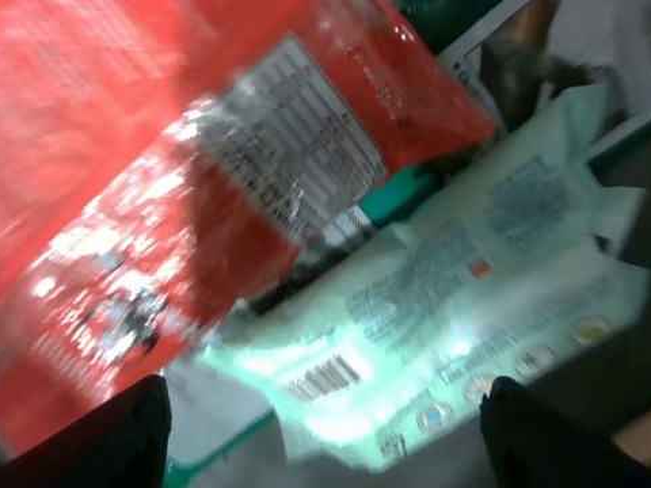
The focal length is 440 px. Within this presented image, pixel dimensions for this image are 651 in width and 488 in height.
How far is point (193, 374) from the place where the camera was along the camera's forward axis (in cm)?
14.8

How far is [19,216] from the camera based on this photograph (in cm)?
10.3

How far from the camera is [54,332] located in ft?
0.365

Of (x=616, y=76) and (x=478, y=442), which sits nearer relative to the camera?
(x=616, y=76)

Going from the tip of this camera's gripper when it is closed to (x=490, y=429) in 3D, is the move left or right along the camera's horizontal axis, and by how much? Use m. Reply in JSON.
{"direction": "right", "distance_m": 0.036}

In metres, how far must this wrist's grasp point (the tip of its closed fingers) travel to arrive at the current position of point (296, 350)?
0.035

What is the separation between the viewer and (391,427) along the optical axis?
143 millimetres

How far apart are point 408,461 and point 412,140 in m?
0.127

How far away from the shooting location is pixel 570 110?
0.390ft

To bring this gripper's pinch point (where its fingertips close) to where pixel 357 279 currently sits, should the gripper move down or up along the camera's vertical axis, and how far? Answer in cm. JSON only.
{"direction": "up", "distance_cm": 2.3}

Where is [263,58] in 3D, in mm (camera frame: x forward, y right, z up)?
(93, -13, 39)

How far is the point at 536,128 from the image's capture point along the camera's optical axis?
0.117 meters

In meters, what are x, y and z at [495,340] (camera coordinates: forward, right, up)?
(0.131, 0.050, -0.029)

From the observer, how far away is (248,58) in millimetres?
93

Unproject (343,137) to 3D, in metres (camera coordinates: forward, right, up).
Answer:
(0.099, 0.004, 0.024)

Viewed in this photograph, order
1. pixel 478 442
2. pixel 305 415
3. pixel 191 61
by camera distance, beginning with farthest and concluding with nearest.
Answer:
pixel 478 442, pixel 305 415, pixel 191 61

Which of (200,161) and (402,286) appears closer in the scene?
(200,161)

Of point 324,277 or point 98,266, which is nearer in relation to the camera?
point 98,266

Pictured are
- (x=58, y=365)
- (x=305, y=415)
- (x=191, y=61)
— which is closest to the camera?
(x=191, y=61)

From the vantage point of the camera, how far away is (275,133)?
9.7 cm

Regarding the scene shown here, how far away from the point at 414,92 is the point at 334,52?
0.021 m

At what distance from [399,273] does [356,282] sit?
1.3cm

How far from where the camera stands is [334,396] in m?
0.137

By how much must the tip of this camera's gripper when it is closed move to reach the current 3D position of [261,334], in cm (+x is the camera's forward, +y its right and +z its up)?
(3.7, -1.8, 0.7)

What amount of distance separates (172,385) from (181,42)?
10.9 cm

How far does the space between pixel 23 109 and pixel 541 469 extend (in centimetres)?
12.5

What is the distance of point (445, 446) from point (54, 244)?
14.9 cm
